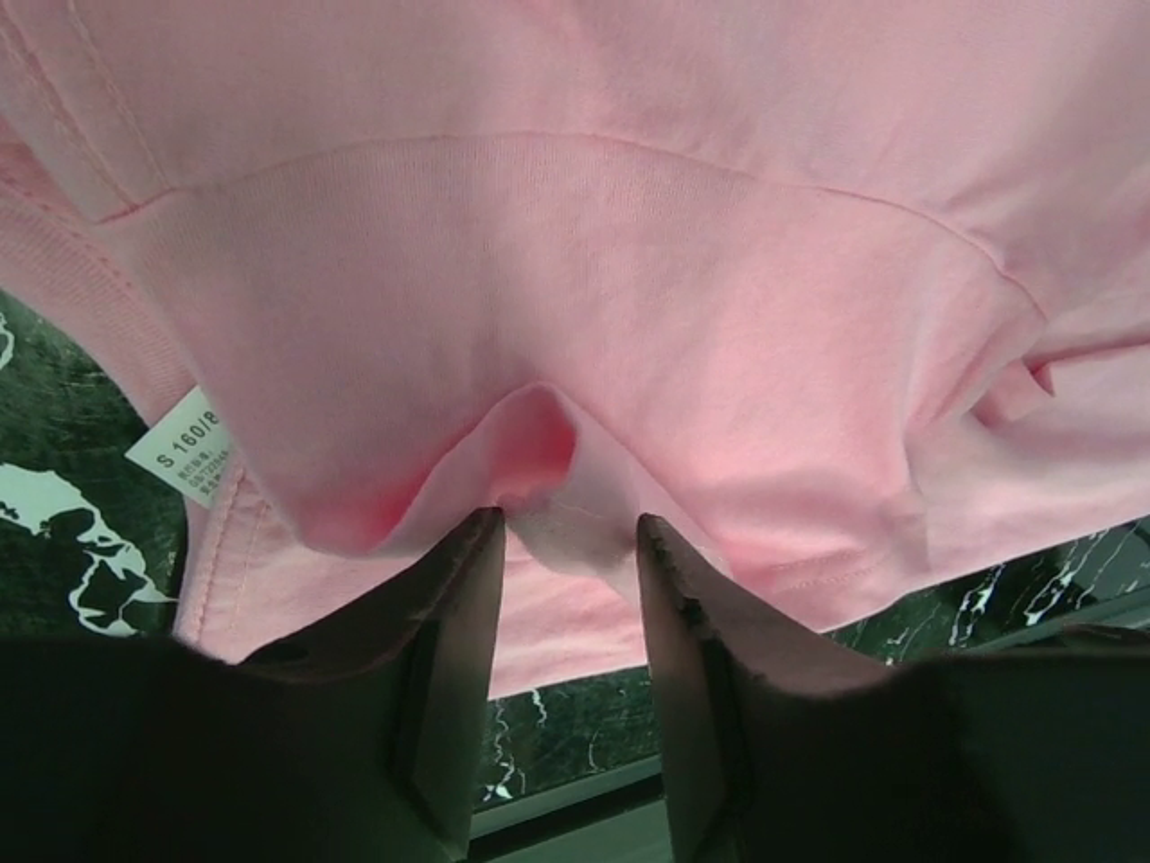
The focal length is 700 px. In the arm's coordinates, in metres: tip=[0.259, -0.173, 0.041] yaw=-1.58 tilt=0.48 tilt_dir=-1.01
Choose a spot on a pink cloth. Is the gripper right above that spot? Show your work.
Pink cloth: at (780, 277)
Going straight down, the gripper lands at: (568, 528)
Gap right in the image ≈ 0.061 m
Gap up in the image ≈ 0.041 m
Image right, in the arm's axes = (cos(yaw), sin(yaw)) = (cos(-1.58), sin(-1.58)) = (-0.009, -1.000)
Image up, in the arm's axes = (-sin(yaw), cos(yaw)) = (1.000, -0.009)
Move = gap right × image right + gap up × image up = 0.061 × (-0.009, -1.000) + 0.041 × (1.000, -0.009) = (0.040, -0.061) m
Target = tip + move = (0.259, -0.173) + (0.040, -0.061) = (0.299, -0.234) m
Length of the move = √(0.040² + (-0.061)²) = 0.073 m
Lined up (within 0.02 m)? 0.073 ≥ 0.02, so no
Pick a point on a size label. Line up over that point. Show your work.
Size label: at (185, 448)
Going straight down, the gripper lands at: (568, 528)
Gap right in the image ≈ -0.069 m
Gap up in the image ≈ 0.021 m
Image right, in the arm's axes = (cos(yaw), sin(yaw)) = (cos(-1.58), sin(-1.58)) = (-0.009, -1.000)
Image up, in the arm's axes = (-sin(yaw), cos(yaw)) = (1.000, -0.009)
Move = gap right × image right + gap up × image up = -0.069 × (-0.009, -1.000) + 0.021 × (1.000, -0.009) = (0.022, 0.069) m
Target = tip + move = (0.259, -0.173) + (0.022, 0.069) = (0.281, -0.104) m
Length of the move = √(0.022² + 0.069²) = 0.072 m
Lined up to begin with (within 0.02 m)? 0.072 ≥ 0.02, so no
